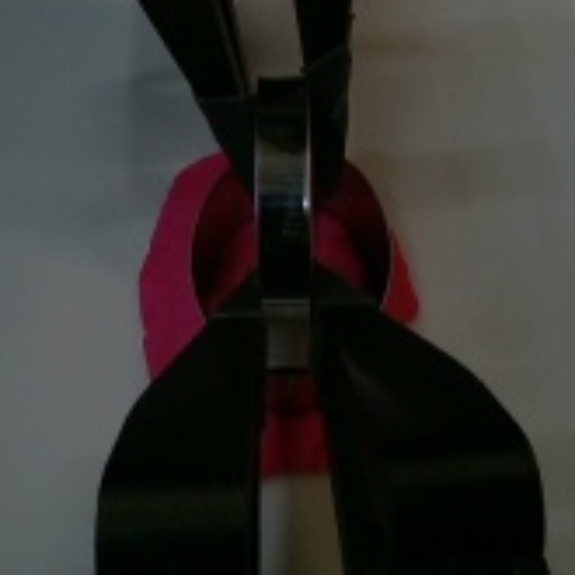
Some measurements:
the point at (120,374) camera range: 5.9 inches
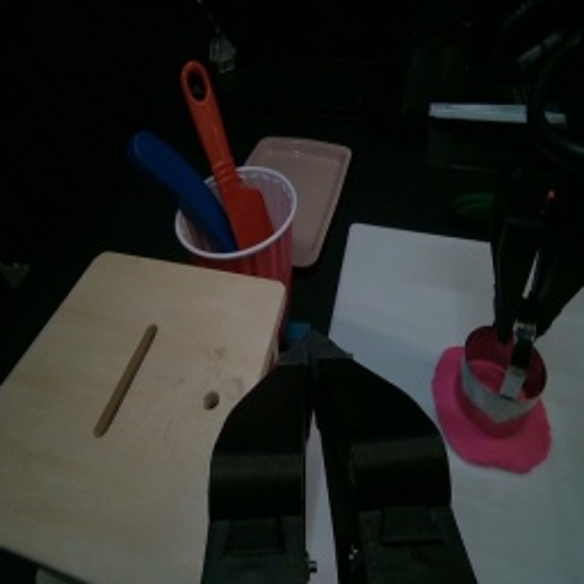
the wooden box at (138,400) camera range: 7.4 inches
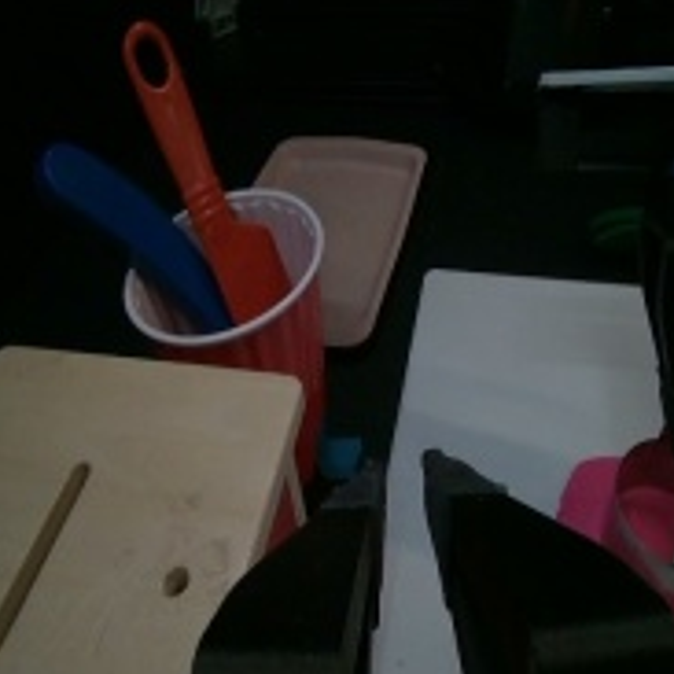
the wooden box at (116,506) camera range: 7.9 inches
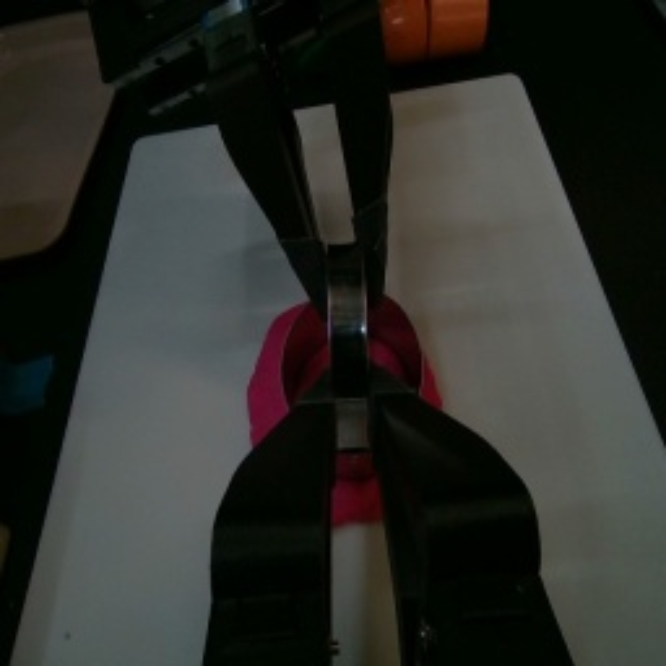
the white cutting board at (157,287) camera range: 7.9 inches
